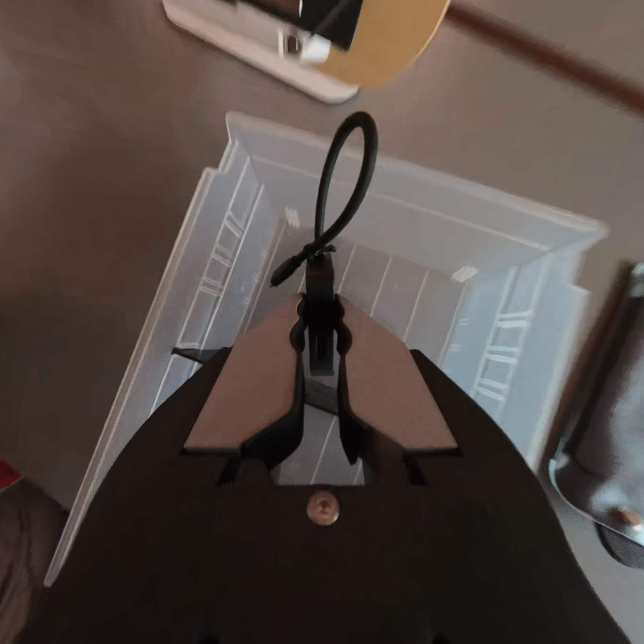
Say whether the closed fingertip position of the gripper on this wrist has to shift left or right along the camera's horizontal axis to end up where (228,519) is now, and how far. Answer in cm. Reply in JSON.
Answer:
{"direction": "left", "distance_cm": 1.6}

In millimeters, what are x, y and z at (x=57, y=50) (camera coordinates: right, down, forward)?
(-276, -283, 282)

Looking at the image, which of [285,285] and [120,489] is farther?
[285,285]

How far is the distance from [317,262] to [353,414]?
84 mm

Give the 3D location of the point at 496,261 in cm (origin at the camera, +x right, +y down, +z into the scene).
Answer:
(12.4, -4.3, 19.1)

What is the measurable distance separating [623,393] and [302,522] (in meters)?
0.295

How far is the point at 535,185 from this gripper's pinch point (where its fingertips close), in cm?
23.7

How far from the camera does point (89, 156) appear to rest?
271 millimetres

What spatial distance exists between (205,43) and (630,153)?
412 mm

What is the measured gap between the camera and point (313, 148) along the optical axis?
0.153 metres

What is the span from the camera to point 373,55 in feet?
0.533

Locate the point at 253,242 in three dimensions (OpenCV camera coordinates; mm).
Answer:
(-56, -65, 220)

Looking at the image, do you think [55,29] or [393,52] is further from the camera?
[55,29]

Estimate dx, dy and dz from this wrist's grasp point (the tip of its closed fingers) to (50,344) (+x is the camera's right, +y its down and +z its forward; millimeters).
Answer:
(-262, 36, 109)

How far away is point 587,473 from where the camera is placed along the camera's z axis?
0.689 ft

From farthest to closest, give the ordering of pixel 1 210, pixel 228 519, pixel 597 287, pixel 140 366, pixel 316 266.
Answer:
pixel 1 210 → pixel 597 287 → pixel 140 366 → pixel 316 266 → pixel 228 519

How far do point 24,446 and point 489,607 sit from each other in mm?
384

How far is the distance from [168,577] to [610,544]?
30.5 cm

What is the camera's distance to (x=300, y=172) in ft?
0.574

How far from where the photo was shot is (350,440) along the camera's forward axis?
0.075 meters

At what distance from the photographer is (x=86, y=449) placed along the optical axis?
253 mm

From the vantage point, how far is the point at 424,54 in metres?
0.257

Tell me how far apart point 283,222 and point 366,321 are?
18.0 centimetres

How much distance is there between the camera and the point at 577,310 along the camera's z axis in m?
0.135

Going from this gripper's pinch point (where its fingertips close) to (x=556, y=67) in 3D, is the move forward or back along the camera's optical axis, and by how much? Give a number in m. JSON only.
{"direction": "forward", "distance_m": 0.095}

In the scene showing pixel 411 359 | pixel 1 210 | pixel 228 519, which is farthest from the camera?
pixel 1 210

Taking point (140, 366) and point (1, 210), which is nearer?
point (140, 366)
